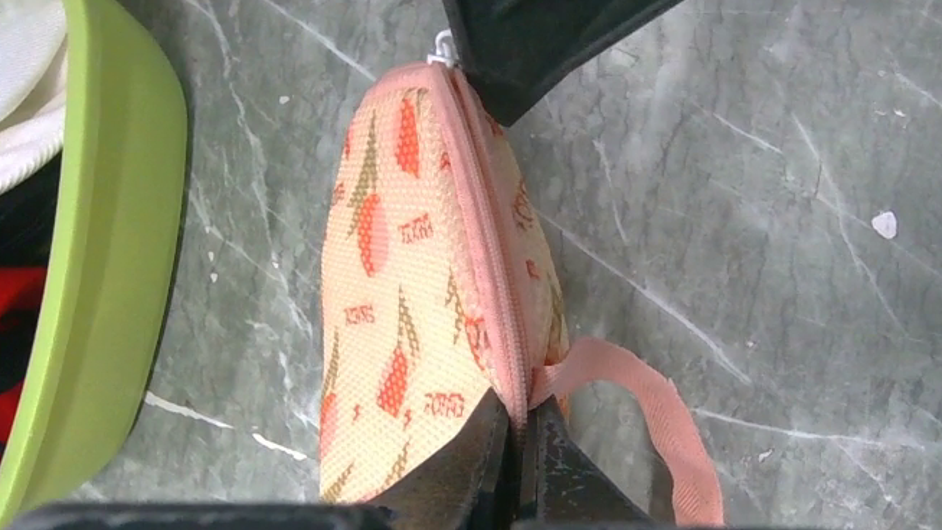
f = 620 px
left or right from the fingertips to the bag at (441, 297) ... Left.
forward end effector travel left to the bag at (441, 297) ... 3 cm.
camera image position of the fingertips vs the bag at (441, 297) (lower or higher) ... Lower.
